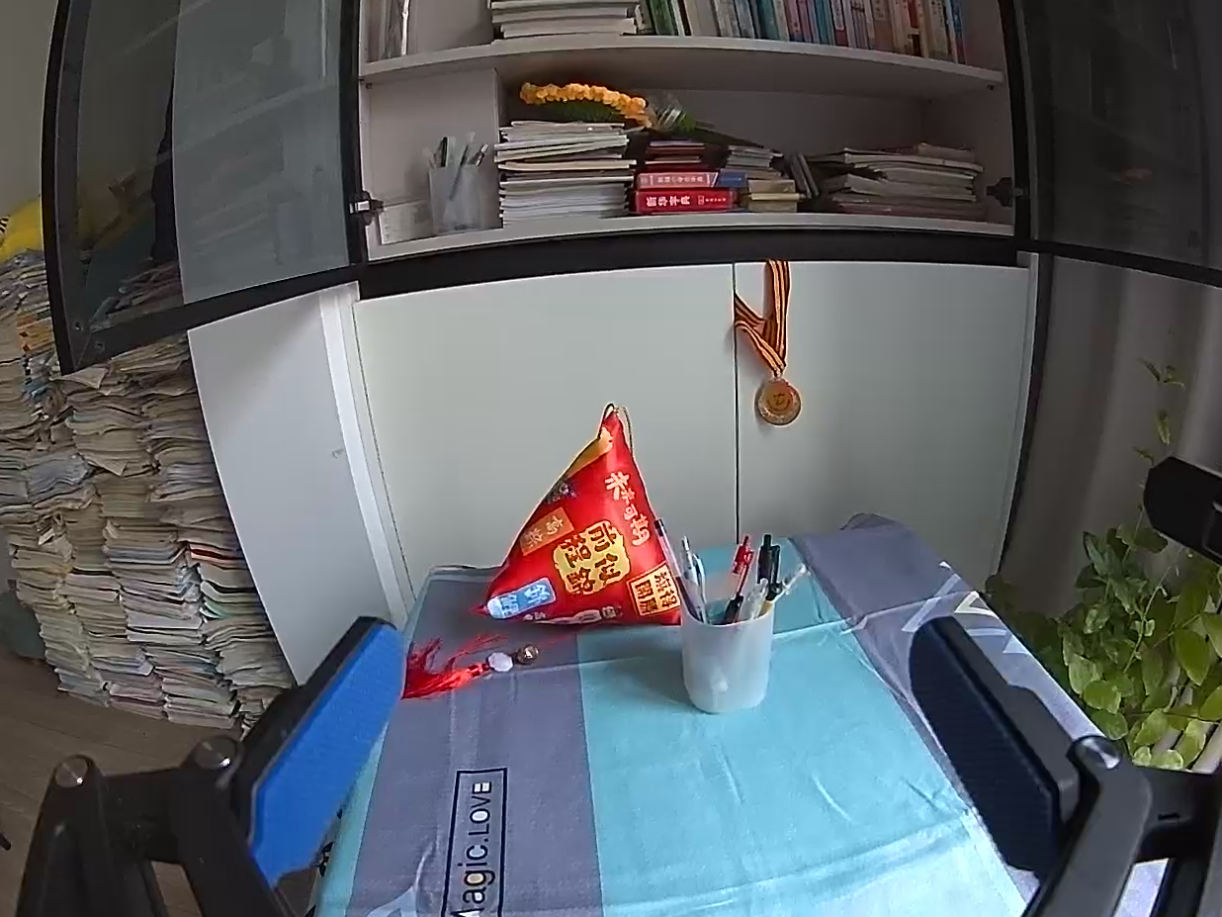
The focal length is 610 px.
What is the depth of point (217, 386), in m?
0.664
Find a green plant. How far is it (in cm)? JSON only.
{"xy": [1142, 644], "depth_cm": 55.4}
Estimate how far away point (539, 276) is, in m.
0.758
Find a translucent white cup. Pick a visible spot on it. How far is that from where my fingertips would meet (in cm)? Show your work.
Where the fingertips would meet: at (663, 607), depth ≈ 13.1 cm
Translucent white cup: at (724, 658), depth ≈ 42.8 cm
Ahead = object depth - fingertip depth = 42.8 - 13.1 = 29.7 cm
Right of the fingertips ≈ 4.4 cm
Down from the fingertips ≈ 12.0 cm
Straight-line distance = sqrt(ahead^2 + right^2 + down^2) = sqrt(29.7^2 + 4.4^2 + 12.0^2) = 32.3 cm
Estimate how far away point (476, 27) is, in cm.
68.4
